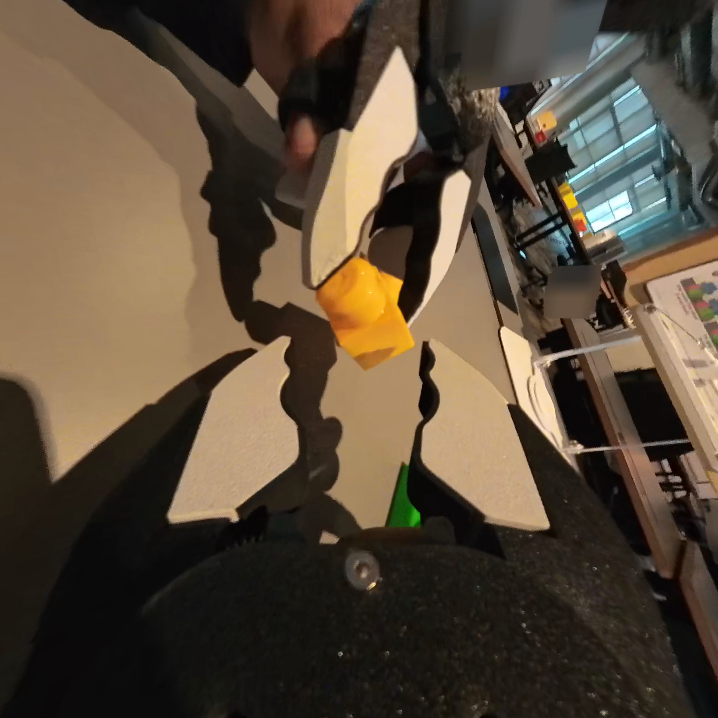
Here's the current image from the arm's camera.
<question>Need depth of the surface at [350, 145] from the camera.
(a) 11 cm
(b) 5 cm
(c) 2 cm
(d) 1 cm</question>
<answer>a</answer>
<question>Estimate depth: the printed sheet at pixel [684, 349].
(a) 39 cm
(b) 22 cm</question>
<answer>a</answer>
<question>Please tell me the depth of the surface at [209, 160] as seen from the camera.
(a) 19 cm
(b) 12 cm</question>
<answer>a</answer>
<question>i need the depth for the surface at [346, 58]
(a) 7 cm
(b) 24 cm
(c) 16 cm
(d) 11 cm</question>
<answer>d</answer>
